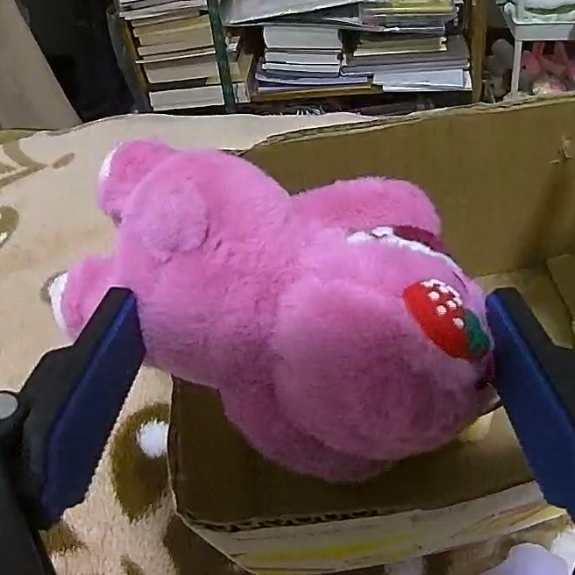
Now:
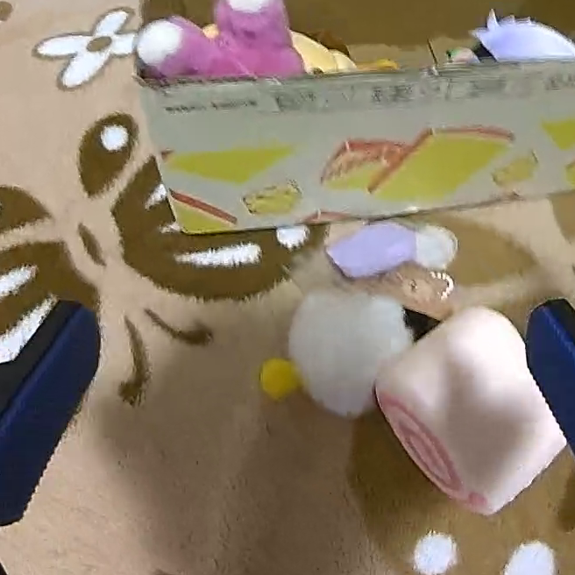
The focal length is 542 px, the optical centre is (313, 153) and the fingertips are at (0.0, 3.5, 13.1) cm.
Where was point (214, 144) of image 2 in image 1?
[309, 548]
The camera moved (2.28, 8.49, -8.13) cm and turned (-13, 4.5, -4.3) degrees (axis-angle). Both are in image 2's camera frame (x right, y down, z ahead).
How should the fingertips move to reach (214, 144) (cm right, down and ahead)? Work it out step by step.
In image 1: (309, 548)
Lens distortion: too large to triangulate
Depth by eye ≈ 22.6 cm
Right of the camera = (x - centre x) * depth / focal length = (214 - 313) * 22.6 / 542 = -4.1 cm
Down from the camera = (y - centre y) * depth / focal length = (144 - 153) * 22.6 / 542 = -0.4 cm
Offset = (right, down, depth) - fingertips = (-4.1, -0.4, 22.6) - (0.0, 3.5, 13.1) = (-4.1, -3.9, 9.5) cm
Between the fingers? no
